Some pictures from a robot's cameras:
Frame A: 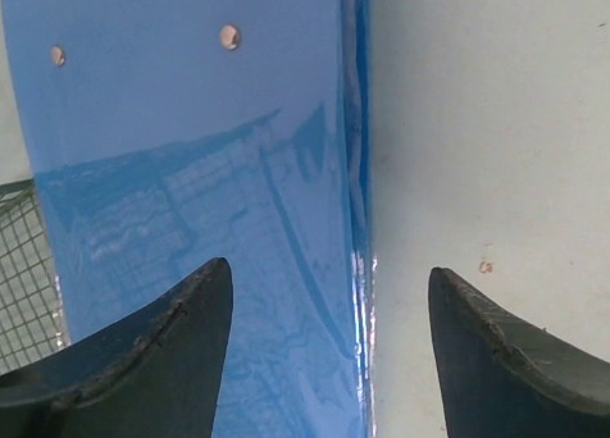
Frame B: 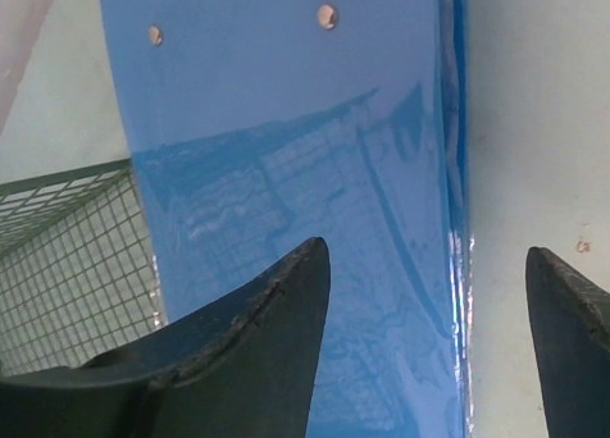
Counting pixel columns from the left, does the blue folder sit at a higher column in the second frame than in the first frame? yes
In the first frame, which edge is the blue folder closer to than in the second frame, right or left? left
